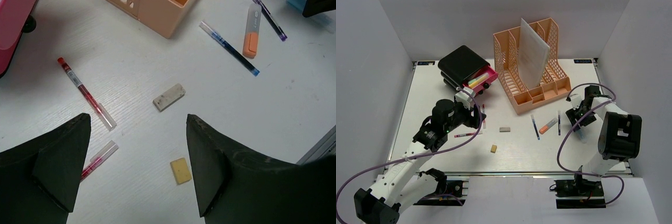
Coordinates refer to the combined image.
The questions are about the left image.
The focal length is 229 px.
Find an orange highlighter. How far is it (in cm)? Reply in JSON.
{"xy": [250, 30], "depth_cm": 43.3}
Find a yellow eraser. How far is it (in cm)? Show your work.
Location: (180, 171)
Endpoints: (177, 159), (184, 182)
Size in pixels = √((184 − 177)² + (182 − 159)²) = 24 px
True size ≈ 3.4 cm
Depth = focal length × true size ÷ size in pixels = 229 × 3.4 ÷ 24 = 32.4 cm
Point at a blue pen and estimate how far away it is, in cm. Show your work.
Location: (229, 48)
Endpoints: (200, 22), (258, 74)
Size in pixels = √((258 − 200)² + (74 − 22)²) = 78 px
True size ≈ 14.3 cm
Depth = focal length × true size ÷ size in pixels = 229 × 14.3 ÷ 78 = 42.0 cm
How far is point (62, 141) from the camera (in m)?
0.102
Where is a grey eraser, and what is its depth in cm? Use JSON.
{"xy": [169, 97], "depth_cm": 37.2}
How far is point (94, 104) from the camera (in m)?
0.355
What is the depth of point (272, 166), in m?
0.063
